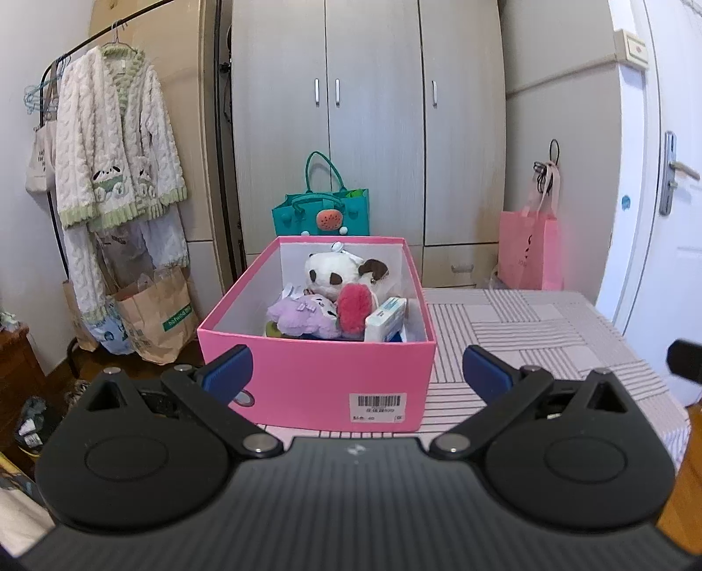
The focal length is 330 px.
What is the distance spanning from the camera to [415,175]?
1.177 meters

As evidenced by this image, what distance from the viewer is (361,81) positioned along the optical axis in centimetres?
103.3

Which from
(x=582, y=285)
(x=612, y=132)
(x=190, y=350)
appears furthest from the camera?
(x=190, y=350)

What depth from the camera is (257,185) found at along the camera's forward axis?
45.04 inches

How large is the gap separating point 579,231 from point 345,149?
0.823 meters

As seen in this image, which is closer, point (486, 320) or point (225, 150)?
point (486, 320)

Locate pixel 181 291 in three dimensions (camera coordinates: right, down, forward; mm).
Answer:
(-718, 81, 1227)

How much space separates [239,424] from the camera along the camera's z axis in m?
0.066

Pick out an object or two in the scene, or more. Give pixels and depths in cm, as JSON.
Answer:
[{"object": "white plush dog", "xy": [338, 270], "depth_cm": 46.7}, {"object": "pink box", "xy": [316, 377], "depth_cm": 26.4}, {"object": "small white carton", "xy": [385, 322], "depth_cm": 38.7}, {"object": "red fluffy ball", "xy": [354, 309], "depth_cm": 38.4}, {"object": "purple plush", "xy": [303, 314], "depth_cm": 38.3}]

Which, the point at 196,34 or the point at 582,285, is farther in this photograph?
the point at 196,34

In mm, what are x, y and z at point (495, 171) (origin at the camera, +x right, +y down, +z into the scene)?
(565, -401, 1187)

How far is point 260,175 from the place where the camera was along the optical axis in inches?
44.55

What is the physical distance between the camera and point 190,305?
1270 millimetres

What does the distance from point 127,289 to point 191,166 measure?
1.915 ft

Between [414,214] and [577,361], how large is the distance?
3.068ft

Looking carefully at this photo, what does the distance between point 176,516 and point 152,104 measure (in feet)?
4.422

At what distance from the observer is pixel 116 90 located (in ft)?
2.484

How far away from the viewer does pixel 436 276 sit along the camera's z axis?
1.340 meters
